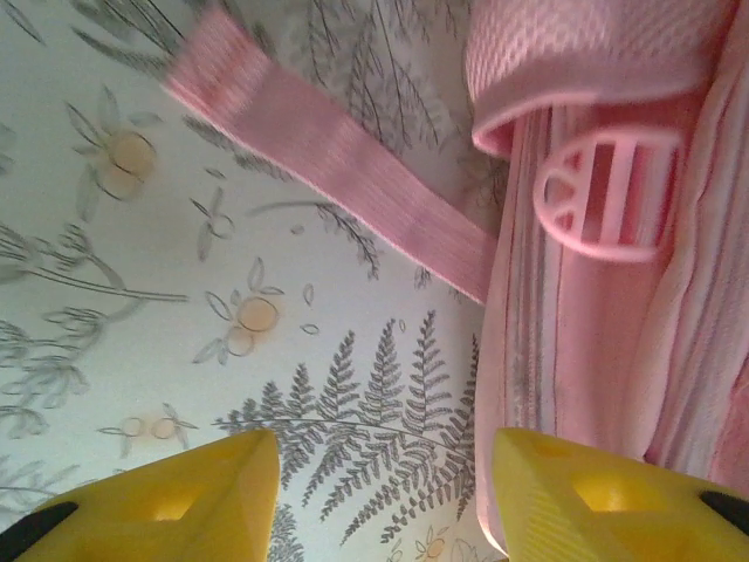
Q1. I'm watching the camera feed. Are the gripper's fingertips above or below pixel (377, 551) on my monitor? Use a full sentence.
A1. The gripper's fingertips appear above pixel (377, 551) in the 2D image.

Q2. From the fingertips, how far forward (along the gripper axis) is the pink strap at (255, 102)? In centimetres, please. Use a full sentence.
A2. Along where the gripper points, the separation between its tips and the pink strap at (255, 102) is 7.0 centimetres.

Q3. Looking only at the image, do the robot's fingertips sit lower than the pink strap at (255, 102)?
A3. Yes.

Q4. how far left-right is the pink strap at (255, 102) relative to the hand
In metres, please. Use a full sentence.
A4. For the fingers to line up with the pink strap at (255, 102), the hand should shift 0.037 metres to the left.

